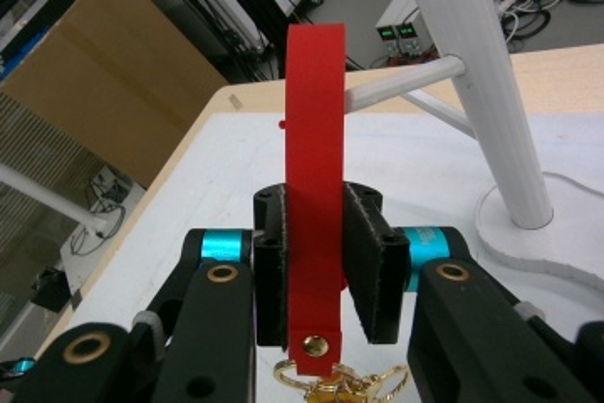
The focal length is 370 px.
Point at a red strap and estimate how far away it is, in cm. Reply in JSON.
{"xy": [314, 46], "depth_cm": 9.6}
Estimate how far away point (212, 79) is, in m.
1.87
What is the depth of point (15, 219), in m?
2.29
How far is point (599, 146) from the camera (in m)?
0.21
